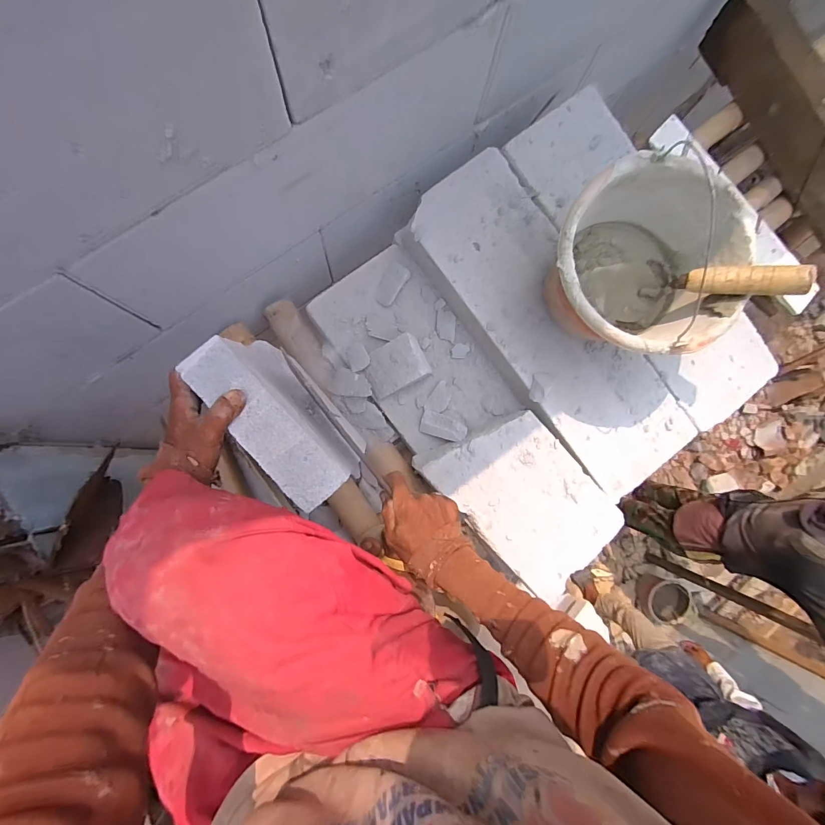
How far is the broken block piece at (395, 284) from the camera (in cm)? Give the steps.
Edge pixels: (404, 265), (378, 303)
True size ≈ 7.8 cm
Size in the image = sqrt((404 - 378)^2 + (303 - 265)^2) = 46 px
Focal length ≈ 390 px
Distance from the camera = focal length * true size / size in the image = 390 * 7.8 / 46 = 66.1 cm
